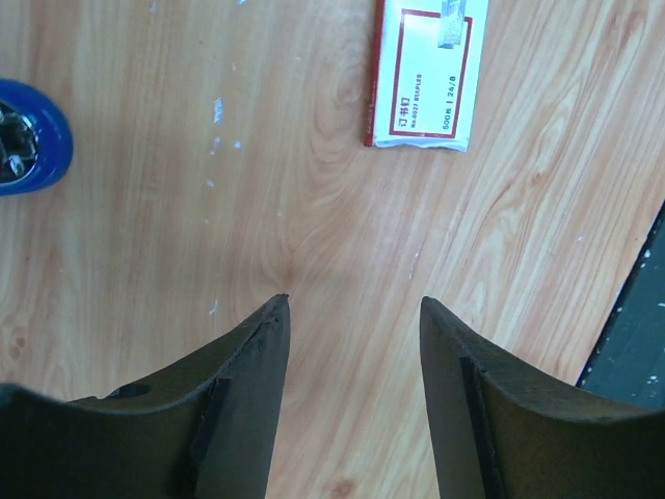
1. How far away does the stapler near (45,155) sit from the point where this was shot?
Roughly 15.4 cm
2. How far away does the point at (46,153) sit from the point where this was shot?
Roughly 15.4 cm
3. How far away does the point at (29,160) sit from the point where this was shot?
Roughly 15.2 cm
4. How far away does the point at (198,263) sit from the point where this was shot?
Roughly 18.4 cm
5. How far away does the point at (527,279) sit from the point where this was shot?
Roughly 21.3 cm
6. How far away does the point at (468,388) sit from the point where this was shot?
Roughly 8.5 cm
